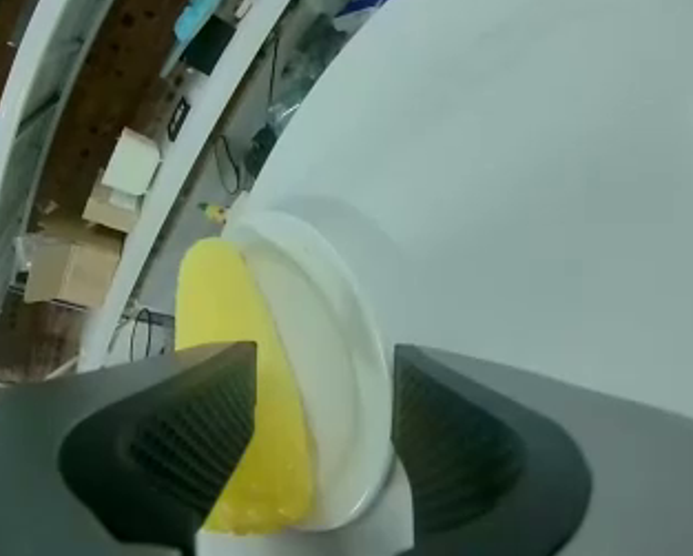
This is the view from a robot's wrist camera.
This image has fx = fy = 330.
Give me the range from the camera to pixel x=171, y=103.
Around 110.4 cm.
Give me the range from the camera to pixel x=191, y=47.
Around 61.5 cm.
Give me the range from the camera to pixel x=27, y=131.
Around 63.4 cm.
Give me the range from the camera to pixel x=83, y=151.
Around 105.7 cm.
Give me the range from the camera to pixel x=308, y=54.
Around 96.3 cm.
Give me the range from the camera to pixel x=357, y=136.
Around 16.7 cm.
